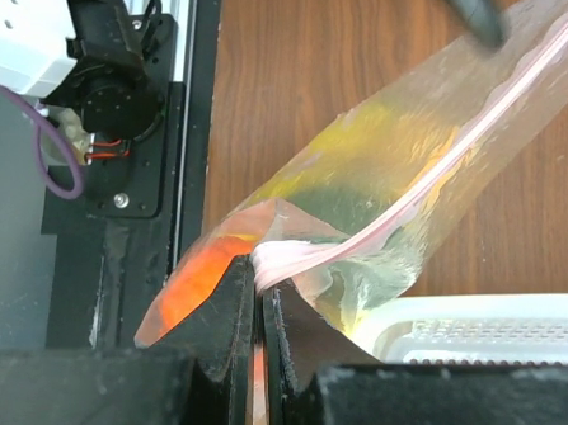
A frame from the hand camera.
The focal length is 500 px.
**Question:** How far is pixel x=426, y=9 from where the picture was taken (mm)? Leave out the unit.
**Answer:** 449

**Question:** Work out how far pixel x=402, y=58 is from the camera's viewpoint. Report lengths in mm. Leave out the unit.
**Answer:** 445

**Question:** Depth to pixel x=555, y=164, please. Report lengths in mm. Leave out the unit.
**Answer:** 411

**Question:** Checking: how far is pixel x=83, y=169 from pixel x=426, y=9 (mm)? Leave out the unit.
**Answer:** 345

**Question:** How far does pixel x=29, y=142 sit from pixel x=555, y=164 (mm)? Leave out the unit.
**Answer:** 477

**Question:** What's the straight distance from pixel x=146, y=296 over to pixel x=402, y=58 (mm)? Leave out the unit.
**Answer:** 310

